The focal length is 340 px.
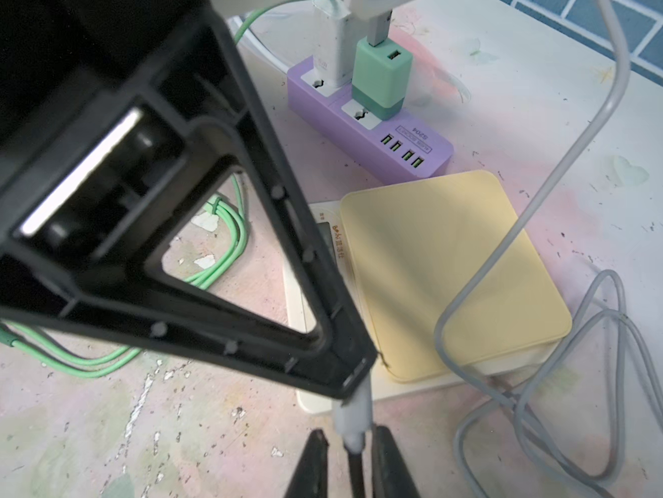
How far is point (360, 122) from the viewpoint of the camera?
0.947 ft

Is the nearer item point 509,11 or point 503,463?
point 503,463

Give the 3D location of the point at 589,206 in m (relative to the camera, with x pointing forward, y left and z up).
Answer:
(0.298, -0.233, 0.036)

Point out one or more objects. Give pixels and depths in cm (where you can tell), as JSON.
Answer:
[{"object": "green adapter", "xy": [381, 77], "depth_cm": 26.0}, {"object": "plug", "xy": [355, 405]}, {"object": "yellow-topped electronic scale", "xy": [442, 269], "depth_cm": 21.7}, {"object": "grey cable", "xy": [532, 205]}, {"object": "purple power strip", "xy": [374, 138], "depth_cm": 28.3}]

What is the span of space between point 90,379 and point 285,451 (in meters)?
0.129

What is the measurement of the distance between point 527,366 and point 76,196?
0.847ft

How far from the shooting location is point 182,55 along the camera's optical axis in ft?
0.200

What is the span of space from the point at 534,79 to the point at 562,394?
0.324 m

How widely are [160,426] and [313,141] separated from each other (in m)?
0.238

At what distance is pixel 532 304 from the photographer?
0.214 meters

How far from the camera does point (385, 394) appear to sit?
200 millimetres

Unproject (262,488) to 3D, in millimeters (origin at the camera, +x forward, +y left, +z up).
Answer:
(193, 39, -126)

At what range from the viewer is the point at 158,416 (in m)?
0.207

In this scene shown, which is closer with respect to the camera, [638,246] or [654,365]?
[654,365]

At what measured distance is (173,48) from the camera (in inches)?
2.36

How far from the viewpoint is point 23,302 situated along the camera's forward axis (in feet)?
0.199

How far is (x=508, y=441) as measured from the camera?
0.205 meters

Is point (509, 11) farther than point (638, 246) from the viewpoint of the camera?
Yes
